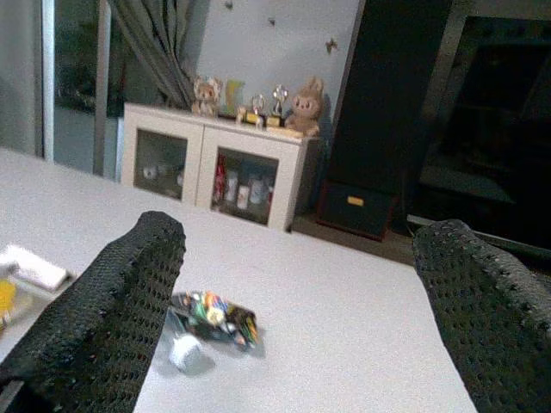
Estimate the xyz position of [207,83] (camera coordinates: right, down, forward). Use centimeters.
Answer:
(-27.4, -48.4, 141.3)

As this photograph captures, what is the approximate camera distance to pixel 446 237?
0.088 m

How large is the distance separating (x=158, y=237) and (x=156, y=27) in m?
1.682

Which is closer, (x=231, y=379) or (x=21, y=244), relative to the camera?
(x=231, y=379)

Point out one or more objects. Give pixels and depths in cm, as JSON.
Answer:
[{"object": "white cabinet", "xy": [215, 168], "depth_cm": 121.9}]

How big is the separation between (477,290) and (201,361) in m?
0.335

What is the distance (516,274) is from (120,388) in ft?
0.267

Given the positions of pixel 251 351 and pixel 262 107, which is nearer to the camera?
pixel 251 351

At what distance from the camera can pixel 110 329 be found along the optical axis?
61mm

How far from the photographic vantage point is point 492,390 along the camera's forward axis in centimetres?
7.0

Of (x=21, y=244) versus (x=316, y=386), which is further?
(x=21, y=244)

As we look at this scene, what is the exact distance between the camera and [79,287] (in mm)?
62

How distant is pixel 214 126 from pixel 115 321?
1.171 meters

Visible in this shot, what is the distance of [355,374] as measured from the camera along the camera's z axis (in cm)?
37.2

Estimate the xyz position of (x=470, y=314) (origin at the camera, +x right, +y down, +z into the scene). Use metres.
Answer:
(0.043, 0.025, 0.077)

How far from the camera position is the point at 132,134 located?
4.273 ft

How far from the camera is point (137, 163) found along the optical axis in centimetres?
133.5

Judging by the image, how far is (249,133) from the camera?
114.9 centimetres
